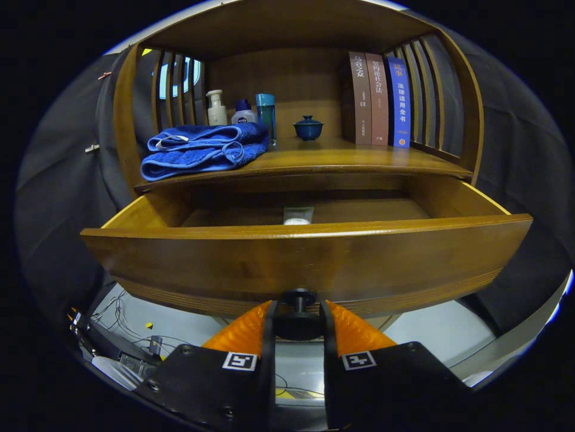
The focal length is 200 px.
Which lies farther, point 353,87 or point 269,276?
point 353,87

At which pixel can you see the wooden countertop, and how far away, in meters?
[332, 159], 0.244 meters

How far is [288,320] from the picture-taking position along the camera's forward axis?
10.1cm

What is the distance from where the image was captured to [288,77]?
1.355 ft

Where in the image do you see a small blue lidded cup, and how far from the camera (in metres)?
[308, 127], 0.391 metres

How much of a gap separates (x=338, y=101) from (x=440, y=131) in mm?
306

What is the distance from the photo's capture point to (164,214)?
301 mm

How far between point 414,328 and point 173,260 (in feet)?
2.79

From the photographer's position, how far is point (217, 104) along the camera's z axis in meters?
0.36

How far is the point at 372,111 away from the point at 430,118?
0.418 ft

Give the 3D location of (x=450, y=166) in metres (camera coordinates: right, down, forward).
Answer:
(0.248, -0.093, 0.216)

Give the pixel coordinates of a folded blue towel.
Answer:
[203, 150]

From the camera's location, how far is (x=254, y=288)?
0.14m

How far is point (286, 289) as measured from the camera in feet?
0.43

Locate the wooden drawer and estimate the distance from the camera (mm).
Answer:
(308,258), 117 mm

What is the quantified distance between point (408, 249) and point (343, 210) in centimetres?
23.0

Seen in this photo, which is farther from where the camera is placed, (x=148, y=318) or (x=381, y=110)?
(x=148, y=318)

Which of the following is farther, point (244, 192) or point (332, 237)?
point (244, 192)

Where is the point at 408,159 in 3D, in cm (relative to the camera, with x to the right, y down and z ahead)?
(17.7, -9.8, 23.8)

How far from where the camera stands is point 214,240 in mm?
116

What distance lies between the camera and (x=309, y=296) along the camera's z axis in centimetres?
12.8
